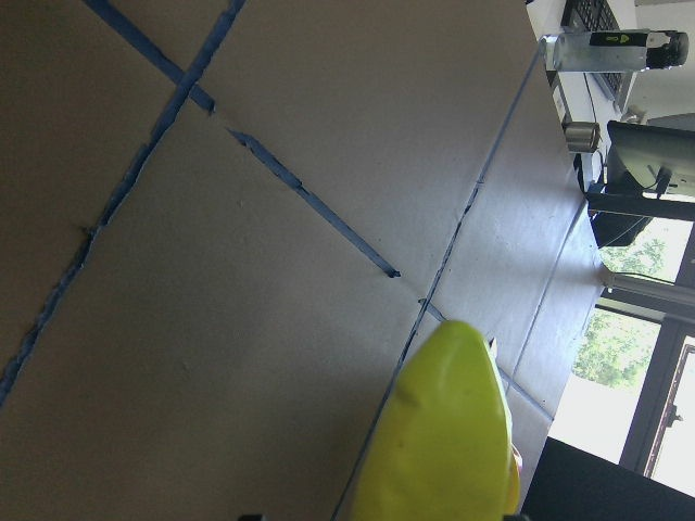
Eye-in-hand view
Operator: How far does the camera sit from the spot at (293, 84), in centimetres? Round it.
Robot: Approximately 39 cm
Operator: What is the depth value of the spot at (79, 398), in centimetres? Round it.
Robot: Approximately 31 cm
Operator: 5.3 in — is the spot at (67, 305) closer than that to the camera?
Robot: Nope
